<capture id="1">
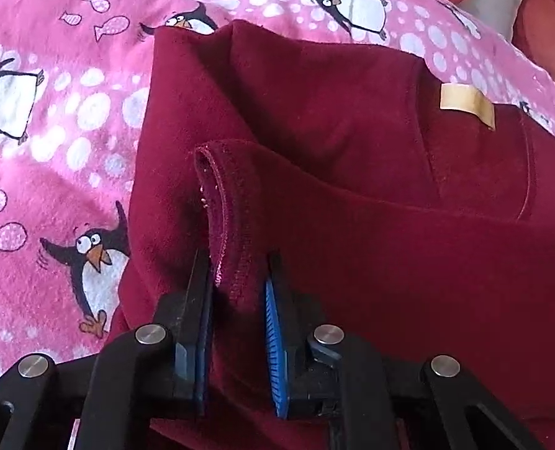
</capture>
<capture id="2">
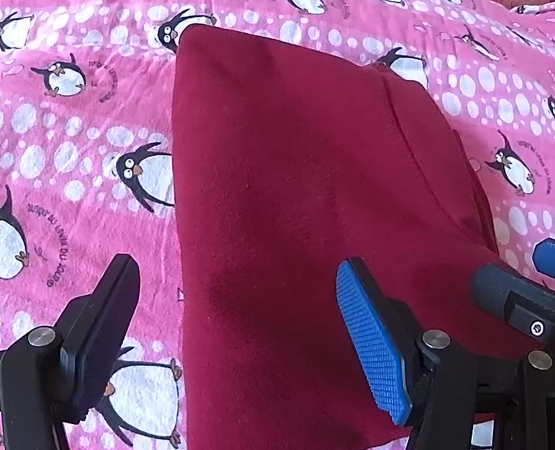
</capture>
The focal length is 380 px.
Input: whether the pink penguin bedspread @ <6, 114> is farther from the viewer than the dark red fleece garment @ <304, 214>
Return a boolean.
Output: true
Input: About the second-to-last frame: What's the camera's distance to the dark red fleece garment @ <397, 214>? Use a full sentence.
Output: From the look of it, the dark red fleece garment @ <397, 214> is 0.181 metres from the camera.
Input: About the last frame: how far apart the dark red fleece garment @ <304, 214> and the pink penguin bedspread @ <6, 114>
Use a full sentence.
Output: Between the dark red fleece garment @ <304, 214> and the pink penguin bedspread @ <6, 114>, the distance is 0.219 metres.
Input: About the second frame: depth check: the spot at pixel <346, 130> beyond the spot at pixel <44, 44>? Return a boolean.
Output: false
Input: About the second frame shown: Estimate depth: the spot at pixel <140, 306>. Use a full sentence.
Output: Measured from the camera, the spot at pixel <140, 306> is 0.195 metres away.
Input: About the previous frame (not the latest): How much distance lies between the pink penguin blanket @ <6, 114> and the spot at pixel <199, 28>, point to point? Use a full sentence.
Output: The distance separating the pink penguin blanket @ <6, 114> and the spot at pixel <199, 28> is roughly 0.121 metres.
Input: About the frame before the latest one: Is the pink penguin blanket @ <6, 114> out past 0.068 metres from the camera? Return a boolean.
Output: true
